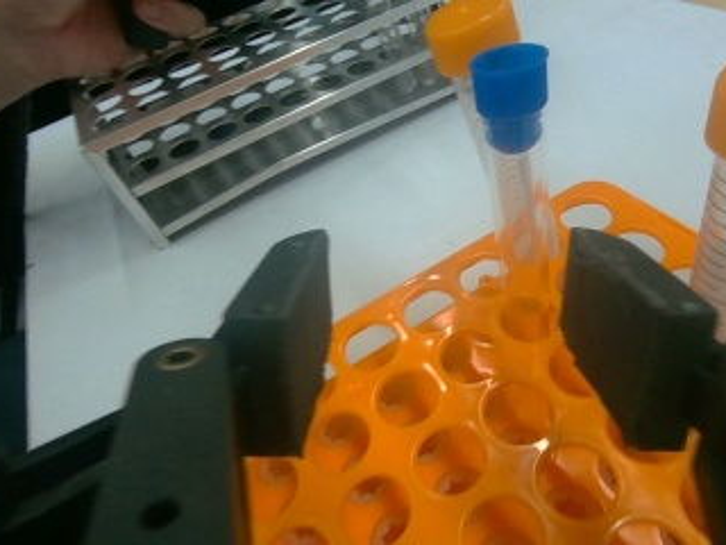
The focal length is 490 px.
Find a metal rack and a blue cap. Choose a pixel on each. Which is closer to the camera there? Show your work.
Metal rack: pixel (200, 144), depth ~ 27.9 cm
Blue cap: pixel (507, 69), depth ~ 10.4 cm
Compare the depths: 10.4 < 27.9
Answer: blue cap
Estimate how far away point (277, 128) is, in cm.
28.3
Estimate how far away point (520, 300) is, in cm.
15.8
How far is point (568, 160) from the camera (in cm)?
27.4
